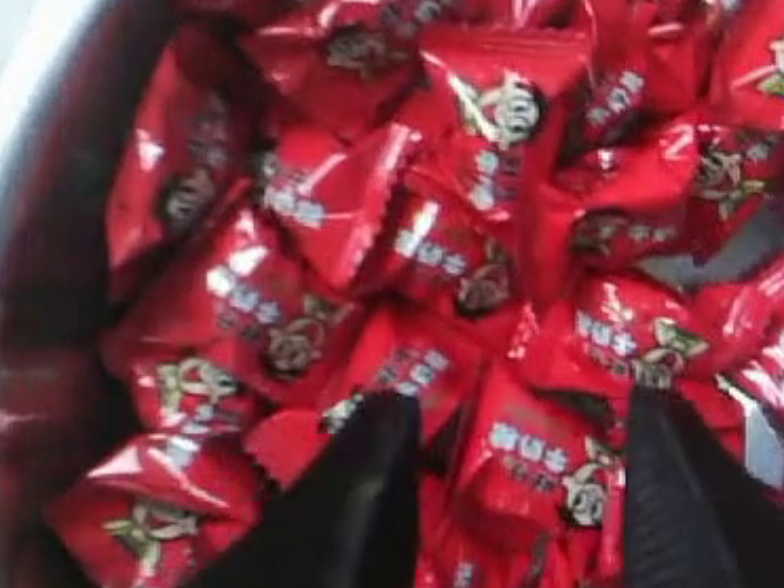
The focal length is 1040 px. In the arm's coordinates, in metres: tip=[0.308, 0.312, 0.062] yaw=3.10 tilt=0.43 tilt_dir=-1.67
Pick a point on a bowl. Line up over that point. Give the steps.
Bowl: at (24, 409)
Where the gripper would land: (512, 391)
Error right in the picture ~ -0.077 m
Error up in the picture ~ -0.001 m
Picture right, in the arm's axes = (cos(yaw), sin(yaw)) = (cos(3.10), sin(3.10)) = (-0.999, 0.042)
Picture up, in the arm's axes = (-sin(yaw), cos(yaw)) = (-0.042, -0.999)
Move = error right * picture right + error up * picture up = -0.077 * (-0.999, 0.042) + (-0.001) * (-0.042, -0.999) = (0.077, -0.002) m
Target = tip + move = (0.308, 0.312) + (0.077, -0.002) = (0.385, 0.310) m
Distance to move = sqrt(0.077**2 + (-0.002)**2) = 0.077 m
Lined up to begin with (within 0.02 m)? 0.077 >= 0.02, so no
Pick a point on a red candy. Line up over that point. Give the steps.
Red candy: at (339, 56)
Where the gripper would land: (512, 391)
Error right in the picture ~ -0.031 m
Error up in the picture ~ 0.058 m
Picture right, in the arm's axes = (cos(yaw), sin(yaw)) = (cos(3.10), sin(3.10)) = (-0.999, 0.042)
Picture up, in the arm's axes = (-sin(yaw), cos(yaw)) = (-0.042, -0.999)
Move = error right * picture right + error up * picture up = -0.031 * (-0.999, 0.042) + 0.058 * (-0.042, -0.999) = (0.029, -0.059) m
Target = tip + move = (0.308, 0.312) + (0.029, -0.059) = (0.337, 0.253) m
Distance to move = sqrt(0.029**2 + (-0.059)**2) = 0.066 m
Lined up to begin with (within 0.02 m)? 0.066 >= 0.02, so no
